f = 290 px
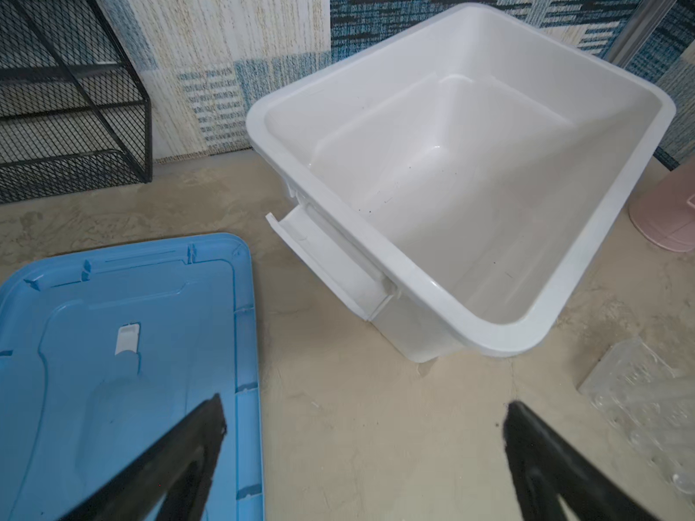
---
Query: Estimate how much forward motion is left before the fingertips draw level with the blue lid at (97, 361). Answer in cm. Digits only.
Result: 14.4
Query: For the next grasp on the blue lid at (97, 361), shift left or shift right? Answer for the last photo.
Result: left
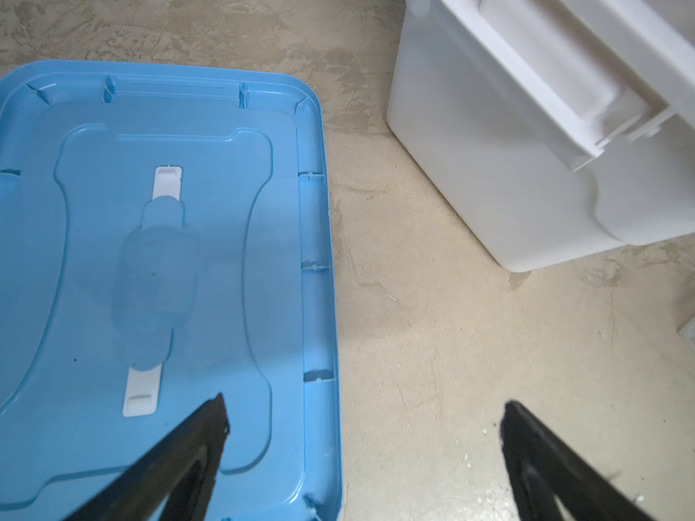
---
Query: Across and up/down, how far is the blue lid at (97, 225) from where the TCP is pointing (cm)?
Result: 18.9 to the left and 0.9 up
